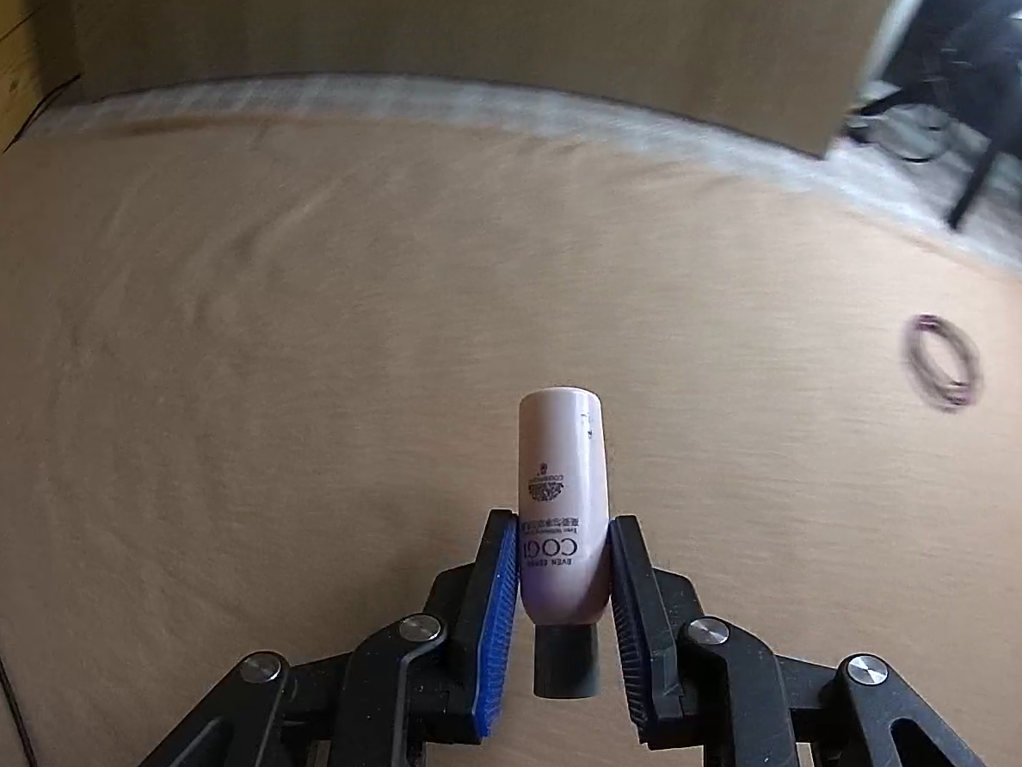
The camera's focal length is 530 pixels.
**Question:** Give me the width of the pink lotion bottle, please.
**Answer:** About 19 millimeters

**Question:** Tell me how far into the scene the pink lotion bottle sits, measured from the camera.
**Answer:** About 113 millimeters

